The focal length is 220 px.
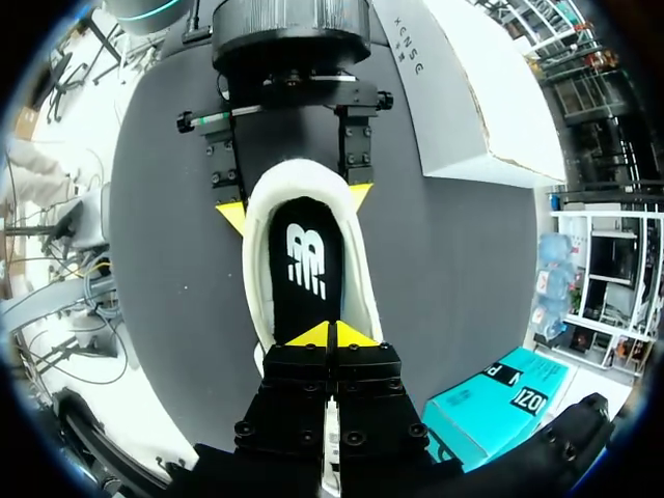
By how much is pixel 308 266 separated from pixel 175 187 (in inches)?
6.29

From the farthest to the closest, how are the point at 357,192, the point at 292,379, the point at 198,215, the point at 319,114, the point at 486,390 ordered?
the point at 486,390
the point at 319,114
the point at 198,215
the point at 357,192
the point at 292,379

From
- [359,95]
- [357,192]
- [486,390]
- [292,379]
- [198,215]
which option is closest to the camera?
[292,379]

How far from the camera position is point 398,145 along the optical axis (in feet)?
0.744

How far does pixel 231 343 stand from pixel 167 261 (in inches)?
4.28

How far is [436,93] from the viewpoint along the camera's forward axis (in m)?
0.176

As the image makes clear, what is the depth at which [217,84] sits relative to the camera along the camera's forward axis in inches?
6.82

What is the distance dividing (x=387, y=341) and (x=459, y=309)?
11.6 centimetres

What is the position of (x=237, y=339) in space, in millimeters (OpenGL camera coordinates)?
(-101, -99, -198)

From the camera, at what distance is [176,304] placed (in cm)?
18.2

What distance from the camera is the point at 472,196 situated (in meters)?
0.256

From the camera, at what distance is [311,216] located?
165 mm

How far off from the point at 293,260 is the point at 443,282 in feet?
0.627

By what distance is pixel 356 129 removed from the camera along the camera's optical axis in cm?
13.9

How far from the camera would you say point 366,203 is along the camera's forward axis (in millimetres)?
221

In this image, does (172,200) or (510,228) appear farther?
(510,228)

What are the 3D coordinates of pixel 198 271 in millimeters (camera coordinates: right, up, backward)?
(-133, -26, -187)

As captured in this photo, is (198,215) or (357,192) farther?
(198,215)

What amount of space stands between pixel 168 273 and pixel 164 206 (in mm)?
68

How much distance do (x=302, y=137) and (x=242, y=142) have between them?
0.061m

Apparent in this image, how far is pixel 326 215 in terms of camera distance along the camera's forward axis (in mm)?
166

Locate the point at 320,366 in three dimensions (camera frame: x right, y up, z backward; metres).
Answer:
(-0.005, -0.047, -0.075)
